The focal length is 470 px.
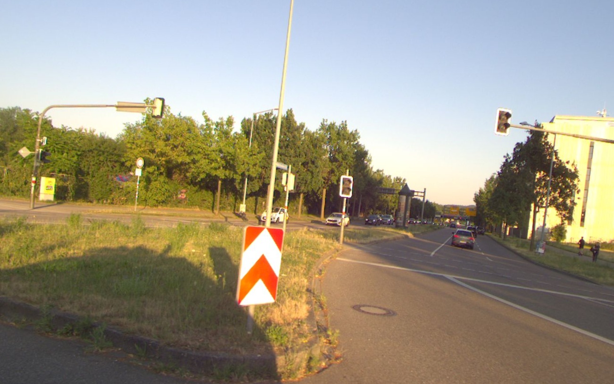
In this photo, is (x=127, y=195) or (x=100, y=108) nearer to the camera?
(x=100, y=108)

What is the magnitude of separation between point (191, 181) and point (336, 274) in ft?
117

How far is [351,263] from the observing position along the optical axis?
15.0 metres

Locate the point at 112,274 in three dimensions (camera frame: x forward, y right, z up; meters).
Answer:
(6.83, -2.80, -1.16)

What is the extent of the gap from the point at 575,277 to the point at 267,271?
22108 mm

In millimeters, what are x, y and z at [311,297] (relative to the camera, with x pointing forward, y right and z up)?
(7340, 85, -1626)

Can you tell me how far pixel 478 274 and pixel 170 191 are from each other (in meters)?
31.0

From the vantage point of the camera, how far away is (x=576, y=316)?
9760 millimetres

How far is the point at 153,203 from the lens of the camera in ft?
126

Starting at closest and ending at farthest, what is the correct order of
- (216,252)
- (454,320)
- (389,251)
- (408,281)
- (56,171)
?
(454,320)
(216,252)
(408,281)
(389,251)
(56,171)

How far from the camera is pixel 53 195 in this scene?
3059 cm

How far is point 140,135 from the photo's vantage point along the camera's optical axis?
3944cm

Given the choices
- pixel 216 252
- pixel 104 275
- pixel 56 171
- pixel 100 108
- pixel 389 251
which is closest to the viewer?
pixel 104 275

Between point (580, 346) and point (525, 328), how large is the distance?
1.08 metres

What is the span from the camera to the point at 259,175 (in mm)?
47280

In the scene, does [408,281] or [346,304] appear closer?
[346,304]

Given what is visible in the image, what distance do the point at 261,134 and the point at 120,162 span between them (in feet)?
41.7

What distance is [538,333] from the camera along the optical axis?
7.43 m

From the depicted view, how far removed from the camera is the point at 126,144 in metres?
38.2

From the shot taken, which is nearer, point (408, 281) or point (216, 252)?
point (216, 252)

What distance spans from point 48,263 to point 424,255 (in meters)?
18.8

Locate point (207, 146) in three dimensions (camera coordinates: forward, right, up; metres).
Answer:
(39.67, -8.23, 3.59)

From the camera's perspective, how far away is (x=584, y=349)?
21.7 feet
